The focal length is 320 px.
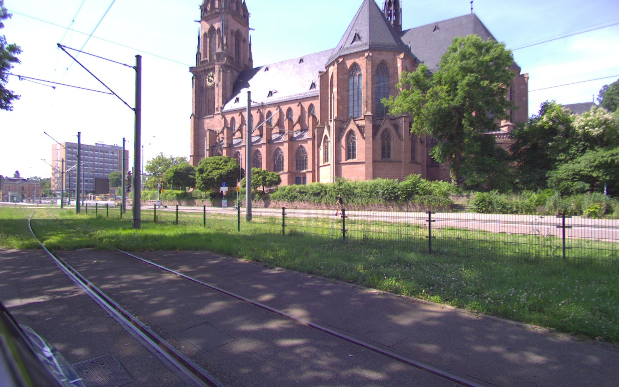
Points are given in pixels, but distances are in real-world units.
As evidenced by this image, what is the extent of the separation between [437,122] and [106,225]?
2894 cm

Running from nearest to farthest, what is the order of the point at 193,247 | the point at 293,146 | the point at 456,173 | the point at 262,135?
1. the point at 193,247
2. the point at 456,173
3. the point at 293,146
4. the point at 262,135

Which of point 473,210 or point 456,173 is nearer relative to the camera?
point 473,210

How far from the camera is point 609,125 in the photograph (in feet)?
76.4

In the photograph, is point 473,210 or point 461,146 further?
point 461,146

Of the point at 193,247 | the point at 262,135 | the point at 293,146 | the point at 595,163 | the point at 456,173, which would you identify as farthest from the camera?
the point at 262,135

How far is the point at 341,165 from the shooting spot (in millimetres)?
42843

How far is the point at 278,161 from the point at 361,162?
23.4m

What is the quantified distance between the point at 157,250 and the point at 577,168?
1244 inches

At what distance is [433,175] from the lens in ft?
156

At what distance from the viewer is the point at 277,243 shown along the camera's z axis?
33.4 feet

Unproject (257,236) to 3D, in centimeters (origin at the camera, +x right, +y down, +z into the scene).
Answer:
(-180, 161, 1218)

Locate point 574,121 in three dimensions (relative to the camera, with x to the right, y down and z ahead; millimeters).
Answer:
(22858, -5829, 27242)

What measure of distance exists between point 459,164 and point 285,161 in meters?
31.3

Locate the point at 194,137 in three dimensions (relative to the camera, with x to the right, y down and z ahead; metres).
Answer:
(-26.81, -13.00, 78.31)

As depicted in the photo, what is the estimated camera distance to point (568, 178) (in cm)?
2678

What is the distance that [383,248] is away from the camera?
873 centimetres

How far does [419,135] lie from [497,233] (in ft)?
81.3

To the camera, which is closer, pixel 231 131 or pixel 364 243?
pixel 364 243

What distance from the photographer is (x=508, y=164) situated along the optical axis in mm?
31903

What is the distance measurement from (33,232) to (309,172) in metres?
43.5

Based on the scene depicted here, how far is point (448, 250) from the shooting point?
8437 mm

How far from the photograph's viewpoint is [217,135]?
74.4 m
